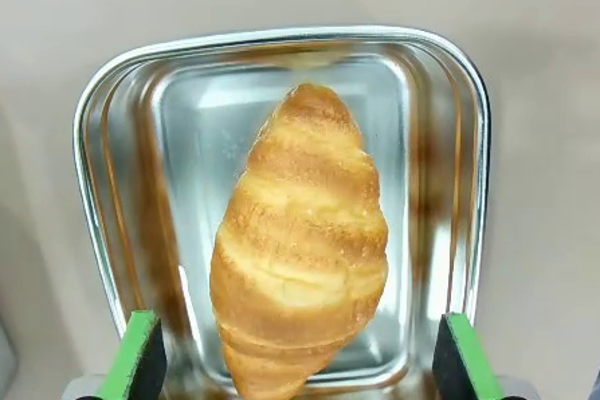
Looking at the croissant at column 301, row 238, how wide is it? Around 6.3 cm
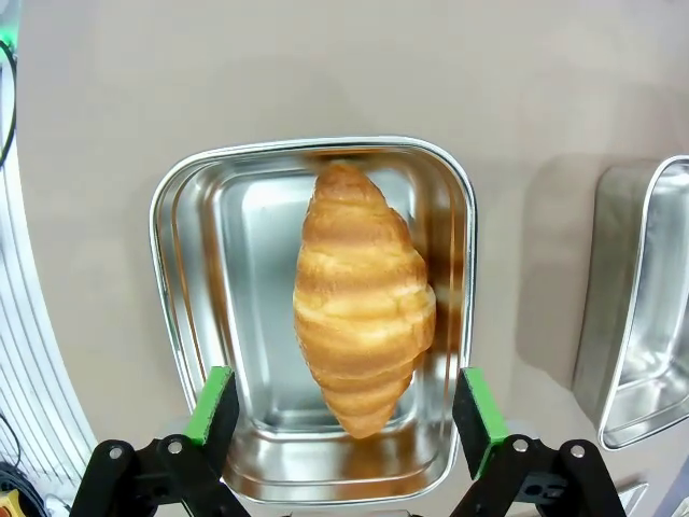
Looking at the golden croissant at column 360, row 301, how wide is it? Around 6.5 cm
